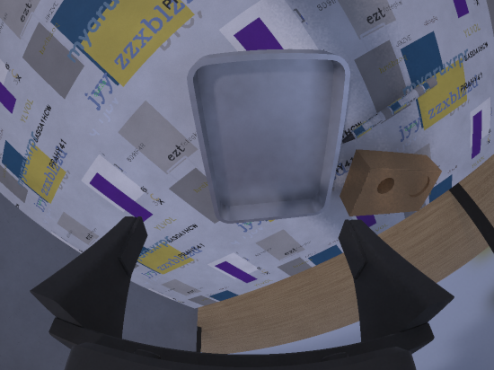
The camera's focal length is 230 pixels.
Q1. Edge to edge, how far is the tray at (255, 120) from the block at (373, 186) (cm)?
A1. 3.1 cm

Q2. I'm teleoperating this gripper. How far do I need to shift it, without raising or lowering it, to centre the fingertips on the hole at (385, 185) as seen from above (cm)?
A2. 19.0 cm

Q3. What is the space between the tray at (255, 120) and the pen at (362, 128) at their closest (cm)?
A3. 1.0 cm

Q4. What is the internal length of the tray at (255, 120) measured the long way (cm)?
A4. 17.3 cm

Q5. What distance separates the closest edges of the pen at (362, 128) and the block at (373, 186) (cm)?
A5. 1.9 cm

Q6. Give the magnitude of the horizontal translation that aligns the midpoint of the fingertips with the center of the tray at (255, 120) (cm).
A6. 5.6 cm

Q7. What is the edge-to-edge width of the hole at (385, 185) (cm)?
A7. 2.5 cm

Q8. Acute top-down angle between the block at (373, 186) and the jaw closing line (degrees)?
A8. 1 degree

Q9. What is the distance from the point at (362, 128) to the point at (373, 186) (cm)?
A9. 6.6 cm

